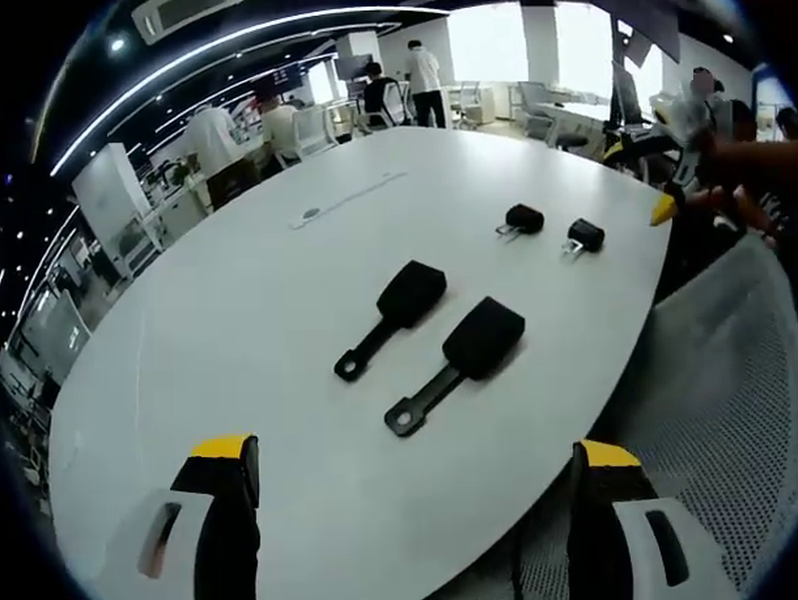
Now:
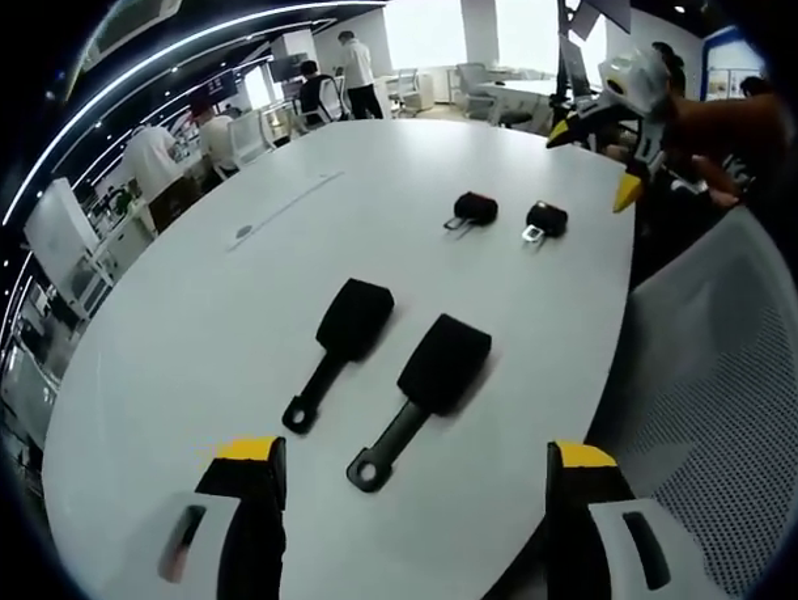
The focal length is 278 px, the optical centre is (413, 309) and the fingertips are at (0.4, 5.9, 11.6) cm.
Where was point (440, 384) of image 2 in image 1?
[477, 354]
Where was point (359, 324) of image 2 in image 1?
[414, 298]
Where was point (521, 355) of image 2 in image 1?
[551, 343]
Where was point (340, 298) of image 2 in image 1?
[401, 275]
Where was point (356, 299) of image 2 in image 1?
[415, 277]
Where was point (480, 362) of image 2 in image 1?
[514, 340]
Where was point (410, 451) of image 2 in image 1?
[443, 406]
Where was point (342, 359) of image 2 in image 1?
[395, 325]
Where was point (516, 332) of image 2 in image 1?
[548, 325]
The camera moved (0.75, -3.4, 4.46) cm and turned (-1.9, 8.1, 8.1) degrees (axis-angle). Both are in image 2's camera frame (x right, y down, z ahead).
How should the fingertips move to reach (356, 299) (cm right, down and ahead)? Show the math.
Match in image 1: (415, 277)
Lens distortion: small
With the camera's turn undone = (415, 277) rotated by (1.9, -8.1, -8.1) degrees = (370, 270)
Parallax in y = 270 − 299 = -29 px
Pixels from centre = 270 − 309 = -39 px
Depth = (focal length × move down − pixels from centre × move ahead) ÷ parallax = (278 × (-3.4) − (-39) × 4.46) ÷ (-29) = (-945.2 − (-173.94)) ÷ (-29) = -771.26 ÷ (-29) = 26.6 cm
Right of the camera = (x − centre x) × depth ÷ focal length = (356 − 413) × 26.6 ÷ 278 = -5.5 cm
Down from the camera = (y − centre y) × depth ÷ focal length = (299 − 309) × 26.6 ÷ 278 = -1.0 cm
Offset = (right, down, depth) − fingertips = (-5.5, -1.0, 26.6) − (0.4, 5.9, 11.6) = (-5.9, -6.9, 15.0) cm
Is that point where the fingertips would close? no
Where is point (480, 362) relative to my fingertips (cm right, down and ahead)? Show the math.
Match in image 1: (514, 340)
Lens distortion: small
With the camera's turn undone = (514, 340) rotated by (1.9, -8.1, -8.1) degrees = (474, 318)
Parallax in y = 318 − 362 = -44 px
Pixels from centre = 318 − 309 = 9 px
Depth = (focal length × move down − pixels from centre × move ahead) ÷ parallax = (278 × (-3.4) − 9 × 4.46) ÷ (-44) = (-945.2 − 40.14) ÷ (-44) = -985.34 ÷ (-44) = 22.4 cm
Right of the camera ≈ 5.6 cm
Down from the camera ≈ 4.4 cm
Offset = (right, down, depth) − fingertips = (5.6, 4.4, 22.4) − (0.4, 5.9, 11.6) = (5.2, -1.5, 10.8) cm
Is that point where the fingertips would close? no
